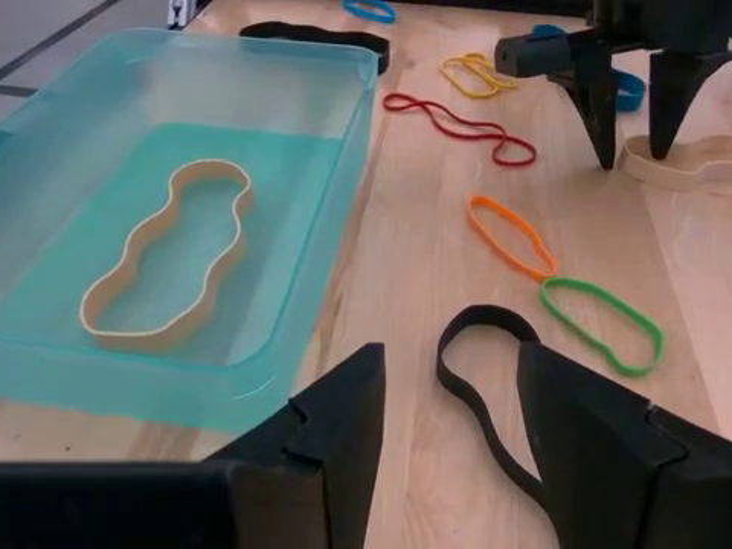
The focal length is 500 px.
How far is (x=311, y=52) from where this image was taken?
340 millimetres

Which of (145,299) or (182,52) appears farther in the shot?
(182,52)

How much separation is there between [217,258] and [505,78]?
12.34 inches

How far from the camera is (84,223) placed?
0.32 meters

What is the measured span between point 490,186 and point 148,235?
218mm

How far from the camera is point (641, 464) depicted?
0.192 feet

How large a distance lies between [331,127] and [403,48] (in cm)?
16.5

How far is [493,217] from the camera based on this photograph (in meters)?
0.32

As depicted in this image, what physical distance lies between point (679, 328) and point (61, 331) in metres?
0.32

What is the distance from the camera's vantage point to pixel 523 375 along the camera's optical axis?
0.328 ft

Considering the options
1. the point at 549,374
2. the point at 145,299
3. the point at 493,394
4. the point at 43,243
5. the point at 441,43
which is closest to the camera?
the point at 549,374

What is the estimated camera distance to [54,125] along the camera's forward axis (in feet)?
1.01

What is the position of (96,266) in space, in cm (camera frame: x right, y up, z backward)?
(-15.2, 0.5, -29.1)

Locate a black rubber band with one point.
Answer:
(484,380)

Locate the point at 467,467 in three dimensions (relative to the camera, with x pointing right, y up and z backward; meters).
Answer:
(0.044, -0.083, -0.208)

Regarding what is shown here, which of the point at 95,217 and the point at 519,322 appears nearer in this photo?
the point at 519,322

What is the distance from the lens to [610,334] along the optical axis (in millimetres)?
251

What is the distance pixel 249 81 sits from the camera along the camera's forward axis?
0.36 metres
